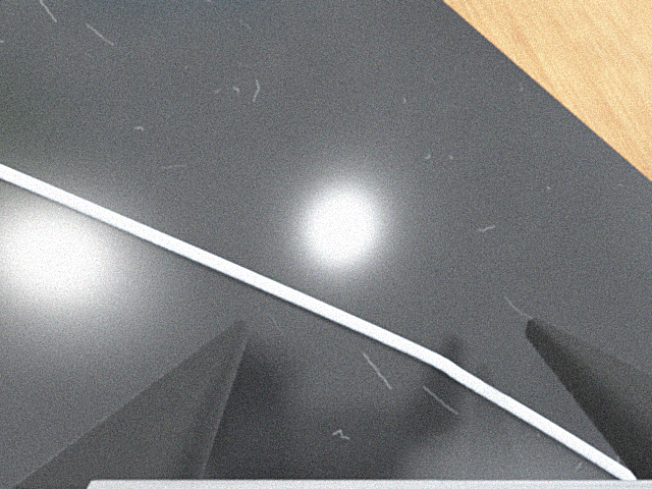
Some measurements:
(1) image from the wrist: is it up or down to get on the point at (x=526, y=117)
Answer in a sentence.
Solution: Shift up.
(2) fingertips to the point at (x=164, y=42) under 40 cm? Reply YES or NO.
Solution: YES
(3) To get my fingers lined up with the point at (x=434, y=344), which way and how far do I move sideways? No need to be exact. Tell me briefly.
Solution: About 2 cm right, I think.
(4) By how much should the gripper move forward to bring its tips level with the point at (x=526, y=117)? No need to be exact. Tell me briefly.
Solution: Roughly 10 cm.
